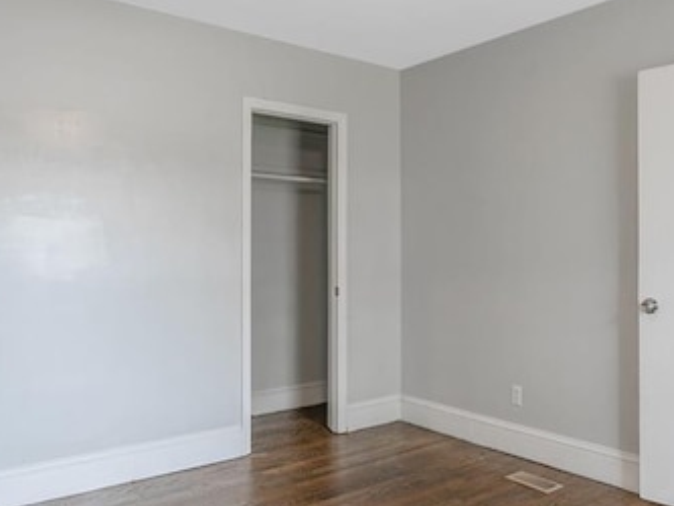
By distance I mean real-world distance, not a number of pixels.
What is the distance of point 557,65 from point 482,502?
249 cm

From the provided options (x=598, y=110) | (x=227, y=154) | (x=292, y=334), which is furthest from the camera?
(x=292, y=334)

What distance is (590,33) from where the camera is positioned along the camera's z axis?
11.3ft

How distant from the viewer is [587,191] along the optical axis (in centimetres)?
347

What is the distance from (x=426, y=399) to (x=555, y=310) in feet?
4.48

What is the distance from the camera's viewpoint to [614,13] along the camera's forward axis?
332cm

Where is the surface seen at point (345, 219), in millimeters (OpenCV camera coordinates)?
(80, -234, 4591)

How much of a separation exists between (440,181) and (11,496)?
3.11m

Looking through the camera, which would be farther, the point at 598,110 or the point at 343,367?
the point at 343,367

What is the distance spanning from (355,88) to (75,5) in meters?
1.82

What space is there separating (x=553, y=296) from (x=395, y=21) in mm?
1891

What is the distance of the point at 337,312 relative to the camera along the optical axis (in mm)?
4570

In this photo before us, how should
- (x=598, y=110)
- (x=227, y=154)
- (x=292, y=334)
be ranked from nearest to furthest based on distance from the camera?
(x=598, y=110)
(x=227, y=154)
(x=292, y=334)

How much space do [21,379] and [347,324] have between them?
201 centimetres

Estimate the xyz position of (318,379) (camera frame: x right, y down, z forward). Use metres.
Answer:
(-0.13, 1.08, 5.46)

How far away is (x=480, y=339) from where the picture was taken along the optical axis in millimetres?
4148

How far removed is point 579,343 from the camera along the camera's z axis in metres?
3.49

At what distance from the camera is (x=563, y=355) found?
3.58 m

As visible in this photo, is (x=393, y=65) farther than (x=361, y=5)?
Yes

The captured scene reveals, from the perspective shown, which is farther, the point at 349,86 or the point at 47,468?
the point at 349,86

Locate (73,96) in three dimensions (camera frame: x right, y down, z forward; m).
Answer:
(-1.36, -0.82, 3.63)

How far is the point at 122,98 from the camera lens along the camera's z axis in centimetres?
376

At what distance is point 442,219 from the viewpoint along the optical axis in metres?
4.48
